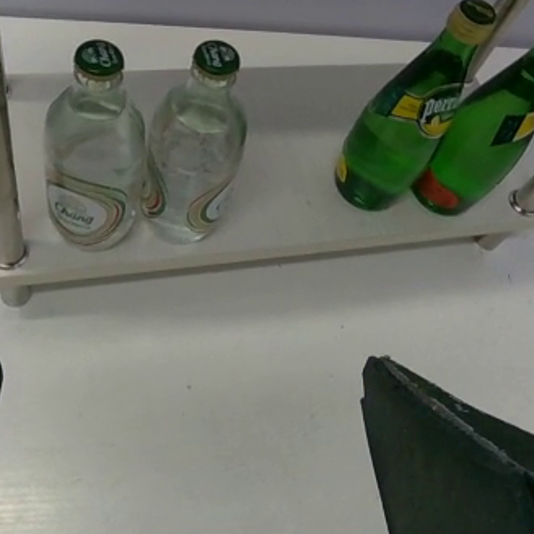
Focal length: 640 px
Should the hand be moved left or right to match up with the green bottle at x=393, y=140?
Right

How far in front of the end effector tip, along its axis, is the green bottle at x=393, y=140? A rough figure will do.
About 31 cm

